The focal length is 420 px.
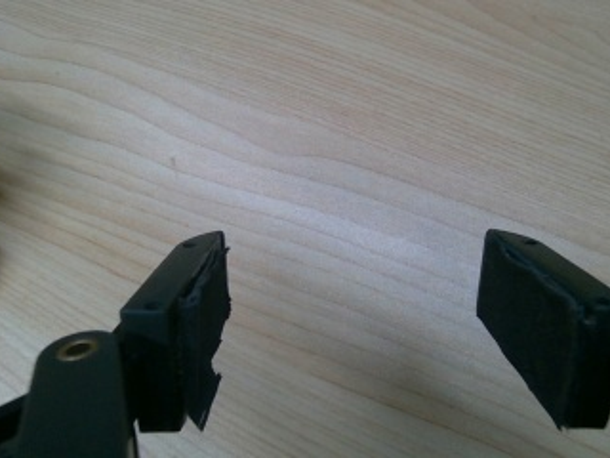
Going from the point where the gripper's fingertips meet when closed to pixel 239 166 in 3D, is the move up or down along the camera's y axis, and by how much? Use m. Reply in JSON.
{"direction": "up", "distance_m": 0.033}

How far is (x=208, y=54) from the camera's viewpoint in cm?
18.7

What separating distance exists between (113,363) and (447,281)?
11.0cm

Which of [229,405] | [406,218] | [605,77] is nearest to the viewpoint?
[229,405]

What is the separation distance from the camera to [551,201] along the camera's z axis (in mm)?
151

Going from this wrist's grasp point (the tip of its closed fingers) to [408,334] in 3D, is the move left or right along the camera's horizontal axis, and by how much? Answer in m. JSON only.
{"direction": "right", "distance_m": 0.022}

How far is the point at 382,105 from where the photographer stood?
0.171m

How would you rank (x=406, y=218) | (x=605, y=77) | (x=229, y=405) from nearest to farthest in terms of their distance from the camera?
(x=229, y=405), (x=406, y=218), (x=605, y=77)

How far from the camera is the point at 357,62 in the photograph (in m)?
0.181

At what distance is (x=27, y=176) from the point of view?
165 mm

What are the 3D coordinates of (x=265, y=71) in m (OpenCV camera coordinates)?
(-0.017, -0.069, 0.181)

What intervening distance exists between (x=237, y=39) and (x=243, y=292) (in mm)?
119

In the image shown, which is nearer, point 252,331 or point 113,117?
point 252,331

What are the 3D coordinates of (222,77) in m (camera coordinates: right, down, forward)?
(-0.036, -0.066, 0.181)

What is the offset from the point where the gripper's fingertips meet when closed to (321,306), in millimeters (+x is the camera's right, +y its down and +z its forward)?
(-7, 17, 27)

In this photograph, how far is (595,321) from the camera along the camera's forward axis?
6.4 cm

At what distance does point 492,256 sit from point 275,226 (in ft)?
0.264

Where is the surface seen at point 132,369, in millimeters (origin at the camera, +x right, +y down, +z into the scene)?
(-28, 23, 68)

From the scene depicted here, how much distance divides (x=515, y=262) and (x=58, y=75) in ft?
0.652

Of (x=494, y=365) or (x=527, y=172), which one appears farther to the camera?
(x=527, y=172)

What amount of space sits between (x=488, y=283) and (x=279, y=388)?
0.072 meters

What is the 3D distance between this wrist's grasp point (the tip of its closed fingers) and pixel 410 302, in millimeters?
39

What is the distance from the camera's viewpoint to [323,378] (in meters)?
0.130

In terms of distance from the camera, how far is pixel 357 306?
0.139 m

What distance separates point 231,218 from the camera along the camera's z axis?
0.154 meters
